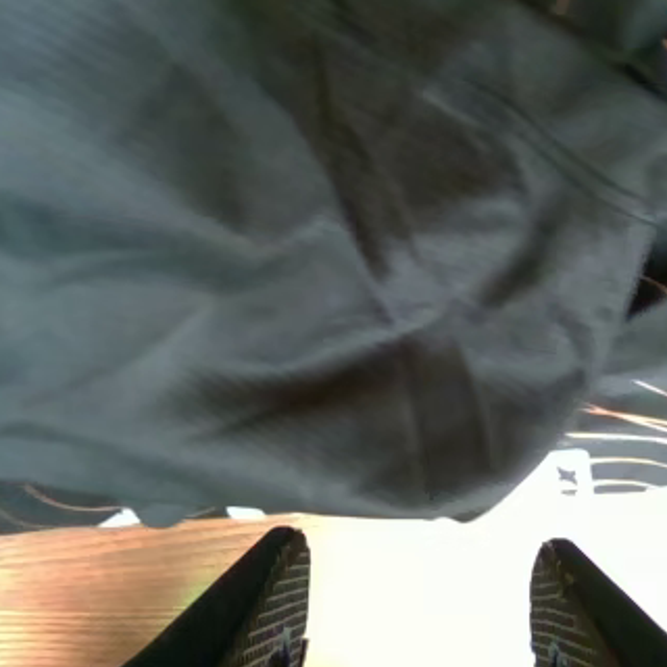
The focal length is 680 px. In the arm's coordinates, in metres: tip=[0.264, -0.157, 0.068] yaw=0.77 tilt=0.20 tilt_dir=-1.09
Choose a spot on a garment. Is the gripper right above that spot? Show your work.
Garment: pixel (286, 211)
Going straight down, the gripper lands at: (441, 285)
Error right in the image ≈ -0.033 m
Error up in the image ≈ 0.016 m
Image right, in the arm's axes = (cos(yaw), sin(yaw)) = (cos(0.77), sin(0.77)) = (0.718, 0.696)
Image up, in the arm's axes = (-sin(yaw), cos(yaw)) = (-0.696, 0.718)
Move = error right × image right + error up × image up = -0.033 × (0.718, 0.696) + 0.016 × (-0.696, 0.718) = (-0.035, -0.011) m
Target = tip + move = (0.264, -0.157) + (-0.035, -0.011) = (0.229, -0.168) m
Length of the move = √((-0.035)² + (-0.011)²) = 0.037 m
Lined up (within 0.02 m)? 0.037 ≥ 0.02, so no
